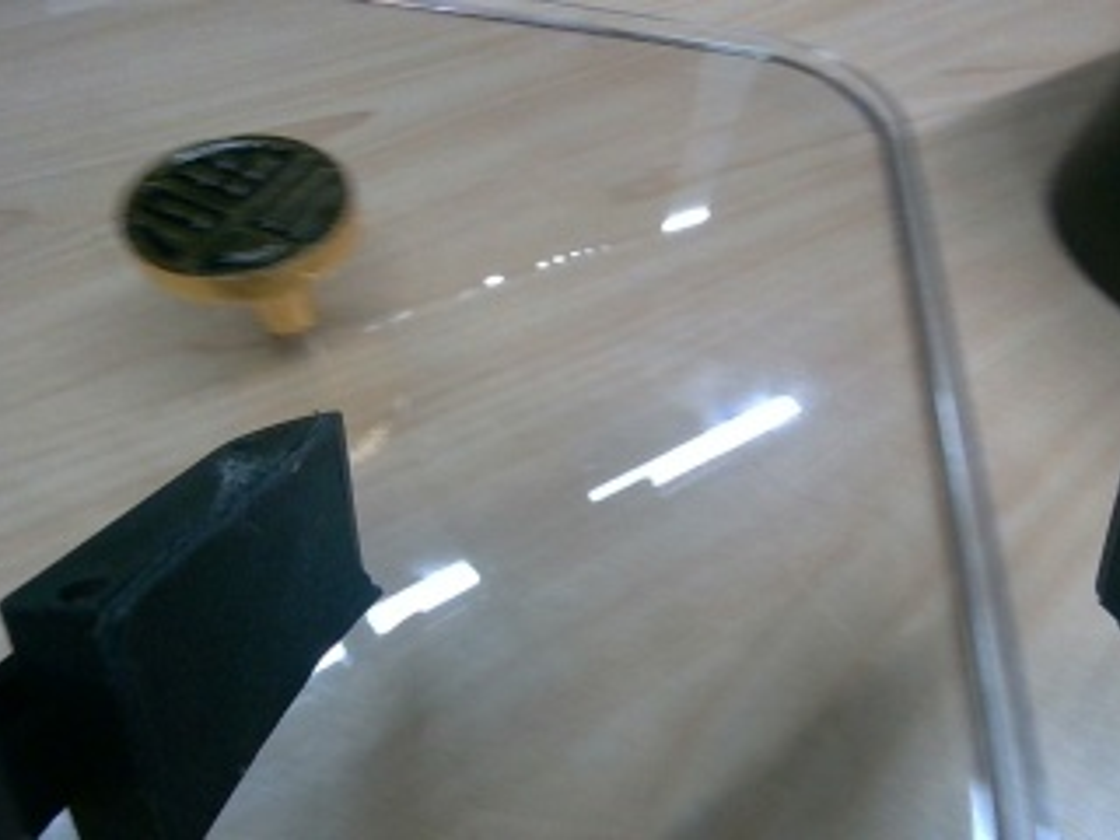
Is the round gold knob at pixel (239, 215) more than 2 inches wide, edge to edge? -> No
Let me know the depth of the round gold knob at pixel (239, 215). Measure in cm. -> Approximately 11.2 centimeters
